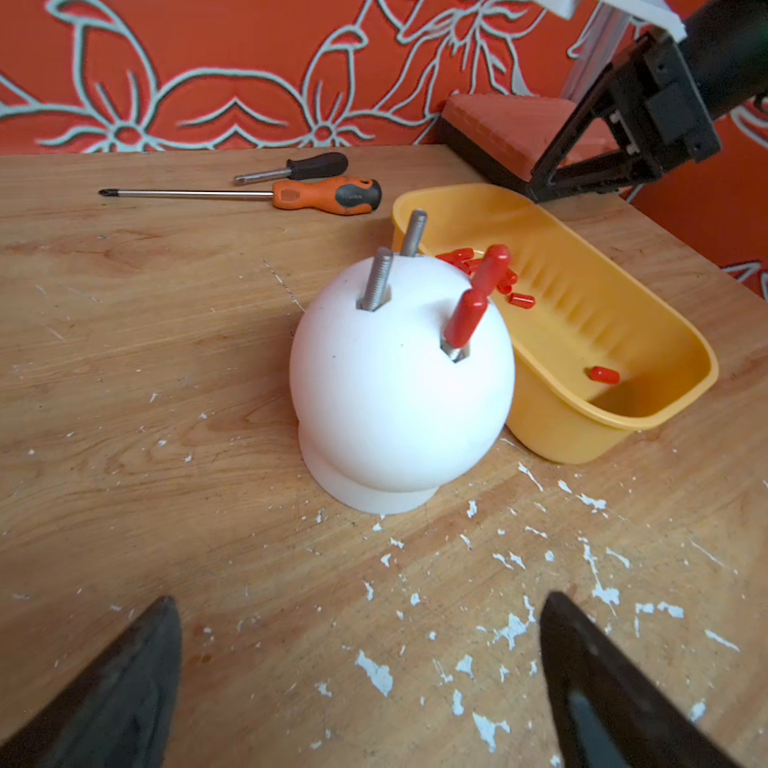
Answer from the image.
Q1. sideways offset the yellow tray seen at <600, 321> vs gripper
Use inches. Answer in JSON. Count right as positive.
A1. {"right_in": 8.4}

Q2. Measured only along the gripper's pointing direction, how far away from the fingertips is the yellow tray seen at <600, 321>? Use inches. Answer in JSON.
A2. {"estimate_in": 11.6}

